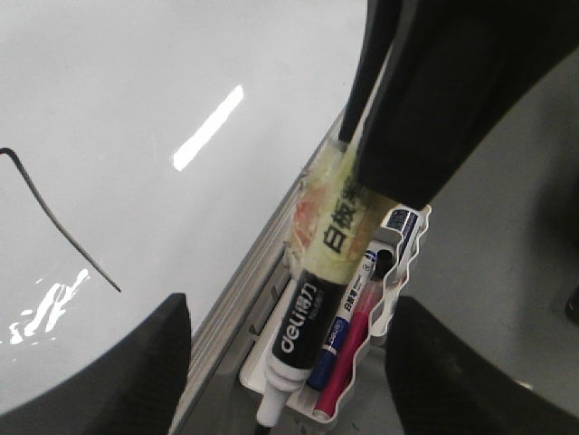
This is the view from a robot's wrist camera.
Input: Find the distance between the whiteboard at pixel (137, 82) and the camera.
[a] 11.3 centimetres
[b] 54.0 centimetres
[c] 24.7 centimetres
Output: [c] 24.7 centimetres
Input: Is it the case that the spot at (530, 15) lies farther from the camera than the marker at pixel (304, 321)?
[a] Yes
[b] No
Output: [b] No
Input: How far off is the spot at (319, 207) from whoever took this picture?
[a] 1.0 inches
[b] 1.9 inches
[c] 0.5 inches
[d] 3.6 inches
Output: [d] 3.6 inches
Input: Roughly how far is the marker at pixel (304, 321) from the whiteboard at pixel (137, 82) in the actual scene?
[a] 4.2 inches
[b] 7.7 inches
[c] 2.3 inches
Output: [b] 7.7 inches
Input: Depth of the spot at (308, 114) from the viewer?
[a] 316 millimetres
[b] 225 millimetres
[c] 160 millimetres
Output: [a] 316 millimetres
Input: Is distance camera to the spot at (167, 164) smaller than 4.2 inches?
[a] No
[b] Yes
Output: [a] No
